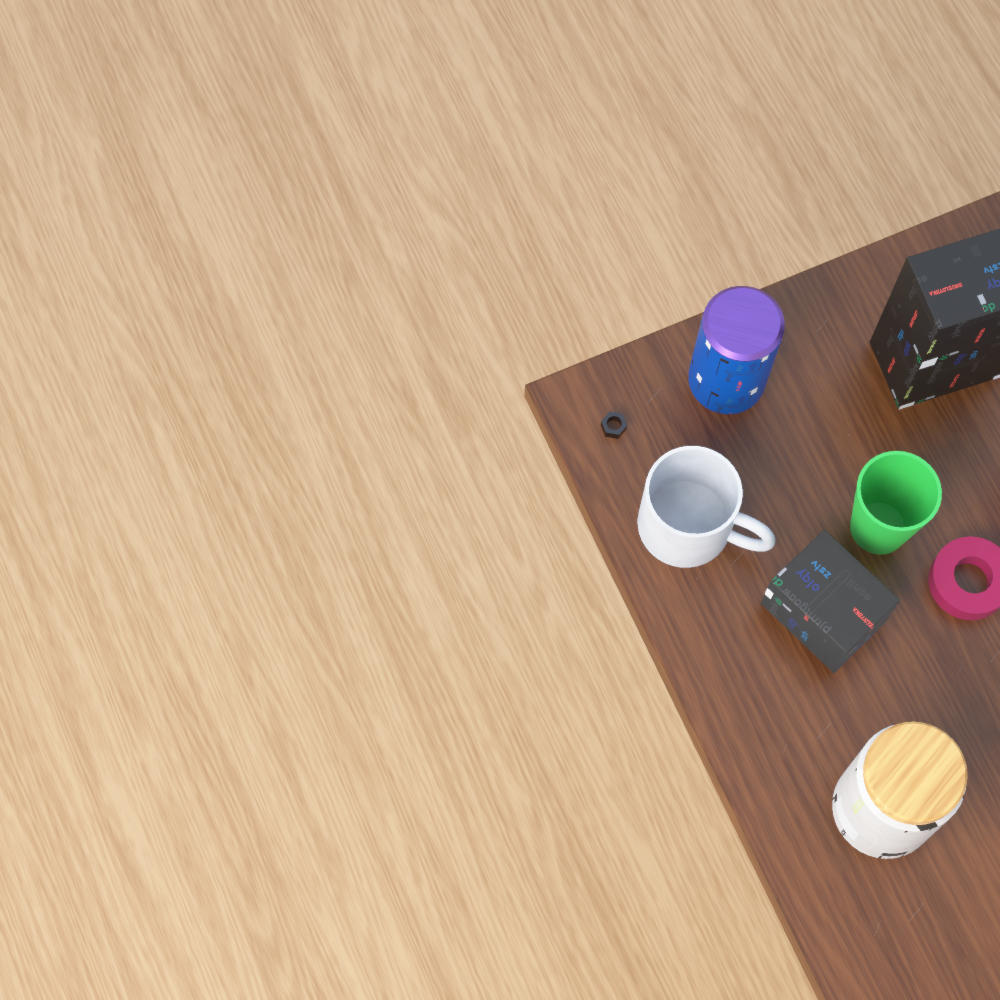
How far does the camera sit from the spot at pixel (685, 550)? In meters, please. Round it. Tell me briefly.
About 1.7 m from the camera.
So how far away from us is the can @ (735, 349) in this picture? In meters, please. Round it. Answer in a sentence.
Its depth is about 1.7 m.
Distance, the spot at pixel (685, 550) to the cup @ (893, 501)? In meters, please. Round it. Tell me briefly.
0.2 m or so.
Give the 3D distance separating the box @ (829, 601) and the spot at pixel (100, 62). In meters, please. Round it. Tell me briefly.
Best guess: 1.6 m.
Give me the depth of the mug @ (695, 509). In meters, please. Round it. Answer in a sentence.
The depth is 1.8 m.
